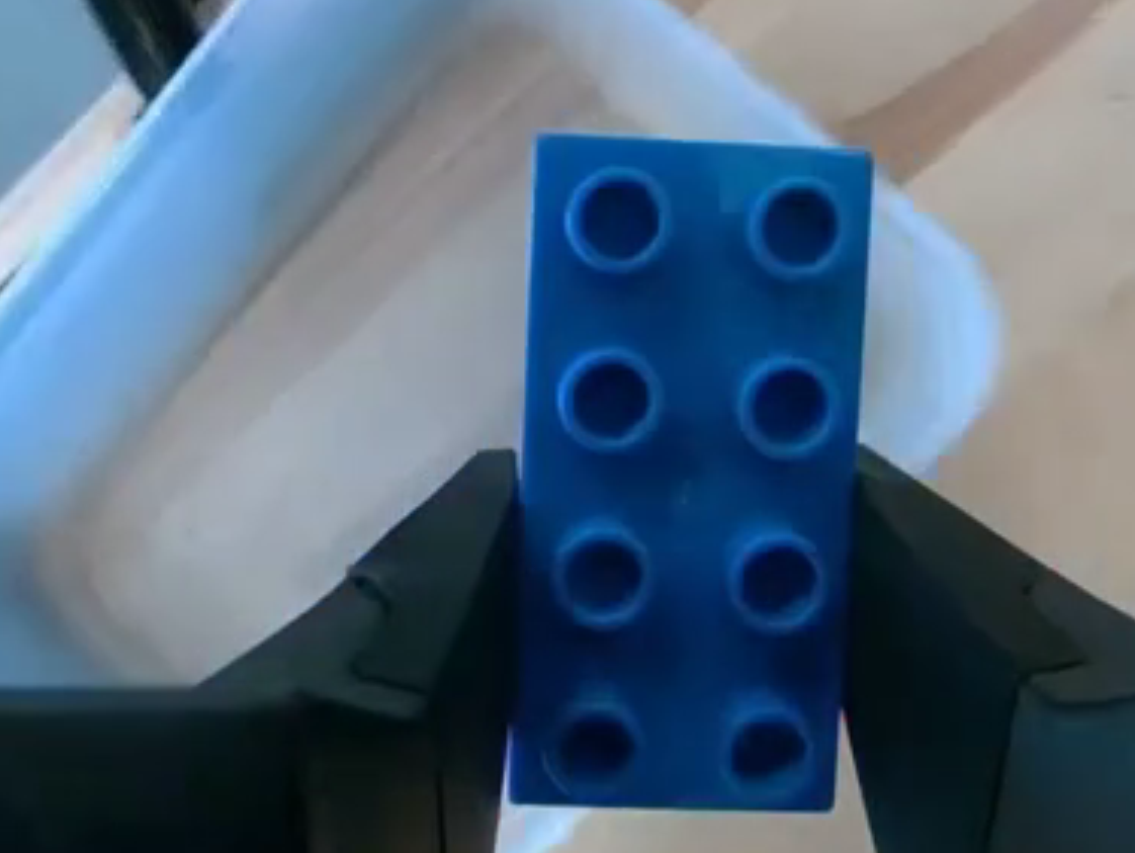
How wide is the blue block at x=699, y=235, for grasping purposes? I need it in metres.
0.031 meters.
How long is the blue block at x=699, y=235 physically? I need it in metres.
0.062 meters.
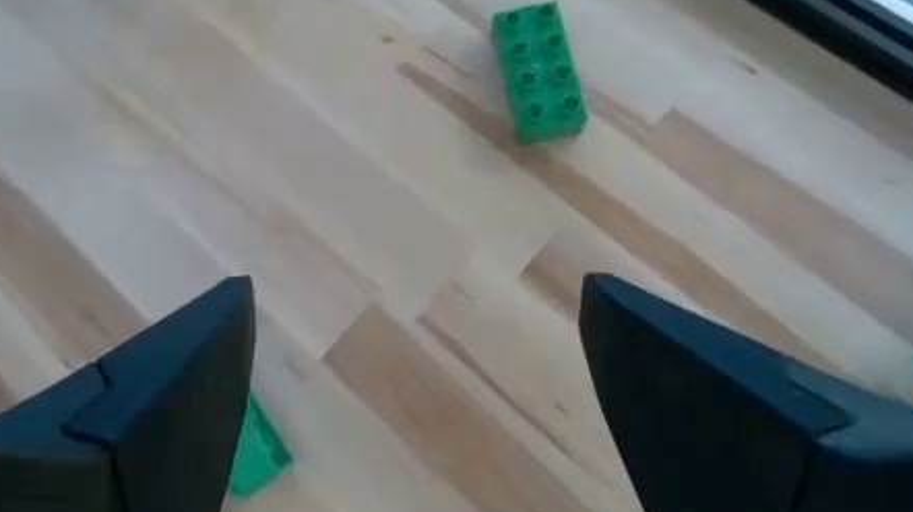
How wide is the green block at x=544, y=89, for grasping purposes? I need it in metres.
0.032 meters.
How long is the green block at x=544, y=89 physically? I need it in metres.
0.067 meters.
